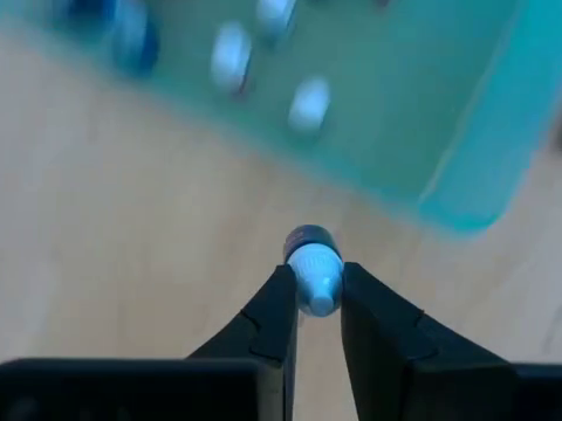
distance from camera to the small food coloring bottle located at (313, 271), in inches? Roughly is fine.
The depth is 4 inches.
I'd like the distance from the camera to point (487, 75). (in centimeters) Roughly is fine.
The depth is 22 centimeters.
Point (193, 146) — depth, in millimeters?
Roughly 220 millimeters.
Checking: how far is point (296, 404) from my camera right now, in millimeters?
About 228 millimeters.
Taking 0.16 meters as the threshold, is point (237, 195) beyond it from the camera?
Yes
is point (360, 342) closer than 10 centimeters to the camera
Yes
